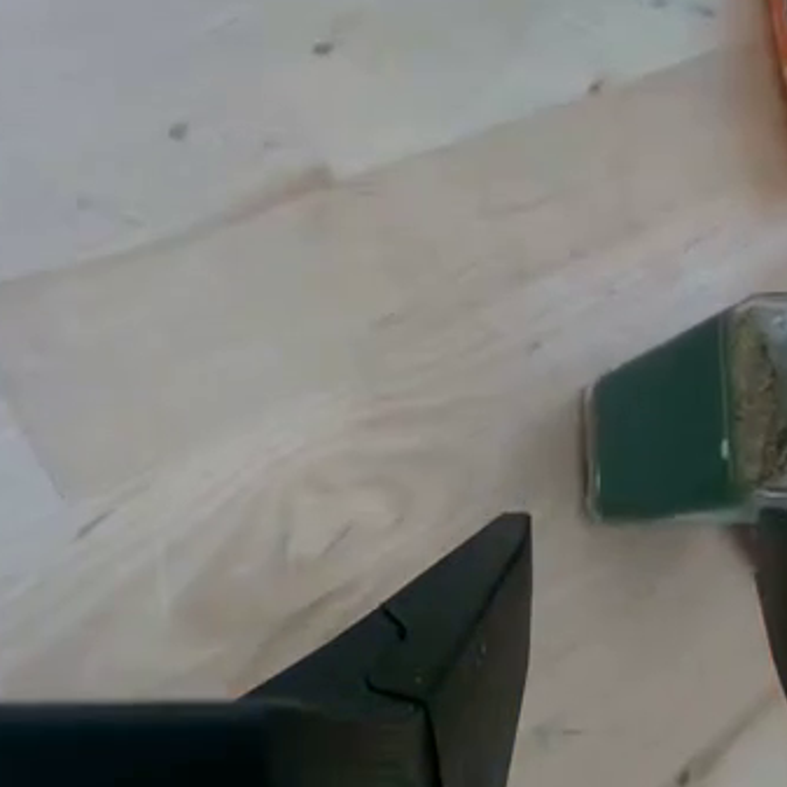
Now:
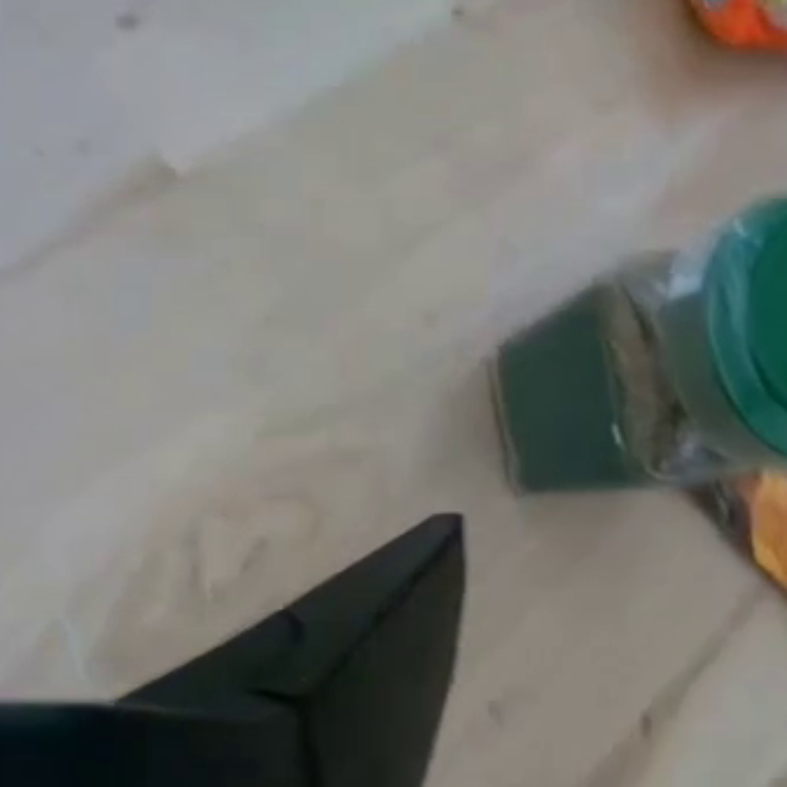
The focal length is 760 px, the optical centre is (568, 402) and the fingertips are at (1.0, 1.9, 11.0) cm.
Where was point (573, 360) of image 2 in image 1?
[687, 380]
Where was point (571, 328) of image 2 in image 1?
[690, 349]
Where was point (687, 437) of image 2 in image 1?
out of view
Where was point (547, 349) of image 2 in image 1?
[659, 369]
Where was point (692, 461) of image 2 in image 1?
out of view
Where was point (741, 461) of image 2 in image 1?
out of view
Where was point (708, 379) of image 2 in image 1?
out of view
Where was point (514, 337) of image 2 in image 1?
[617, 366]
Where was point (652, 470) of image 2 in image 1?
[759, 488]
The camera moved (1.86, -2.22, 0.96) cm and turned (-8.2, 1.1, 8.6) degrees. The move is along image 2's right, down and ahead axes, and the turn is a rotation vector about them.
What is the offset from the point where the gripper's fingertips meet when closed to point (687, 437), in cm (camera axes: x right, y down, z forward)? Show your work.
Match in image 1: out of view, so can't triangulate
Depth by eye ≈ 12.6 cm
Right of the camera = (x − centre x) × depth ÷ focal length = (687 − 568) × 12.6 ÷ 760 = 2.0 cm
Down from the camera = (y − centre y) × depth ÷ focal length = (437 − 402) × 12.6 ÷ 760 = 0.6 cm
From the fingertips = (right, down, depth) − fingertips = (2.0, 0.6, 12.6) − (1.0, 1.9, 11.0) = (1.0, -1.3, 1.6) cm
If I closed now, would that point be between the fingertips? no
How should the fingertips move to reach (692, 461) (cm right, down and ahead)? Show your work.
Match in image 1: out of view, so can't triangulate
Depth by eye ≈ 13.1 cm
Right of the camera = (x − centre x) × depth ÷ focal length = (692 − 568) × 13.1 ÷ 760 = 2.1 cm
Down from the camera = (y − centre y) × depth ÷ focal length = (461 − 402) × 13.1 ÷ 760 = 1.0 cm
From the fingertips = (right, down, depth) − fingertips = (2.1, 1.0, 13.1) − (1.0, 1.9, 11.0) = (1.1, -0.9, 2.1) cm
If I closed now, would that point be between the fingertips? no
